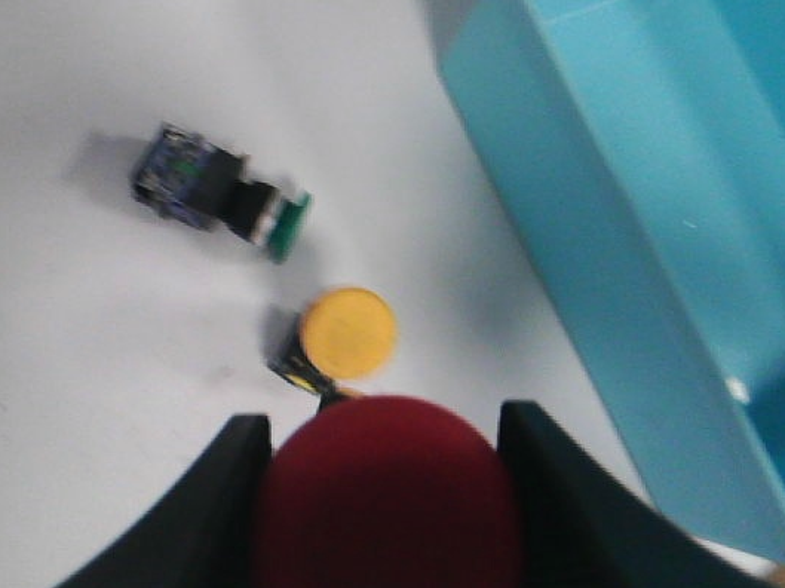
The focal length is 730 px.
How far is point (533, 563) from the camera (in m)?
0.09
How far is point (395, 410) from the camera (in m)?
0.10
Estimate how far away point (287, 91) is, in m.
0.39
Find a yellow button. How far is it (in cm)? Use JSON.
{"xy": [349, 325], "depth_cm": 28.8}
